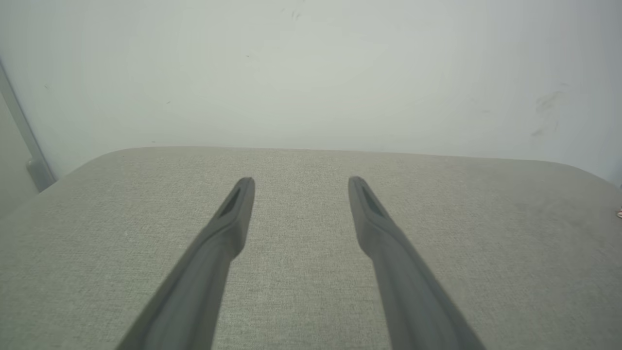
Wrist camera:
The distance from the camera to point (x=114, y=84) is 583 mm.
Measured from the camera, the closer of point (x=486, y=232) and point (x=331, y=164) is point (x=486, y=232).
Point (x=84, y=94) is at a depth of 592 mm.
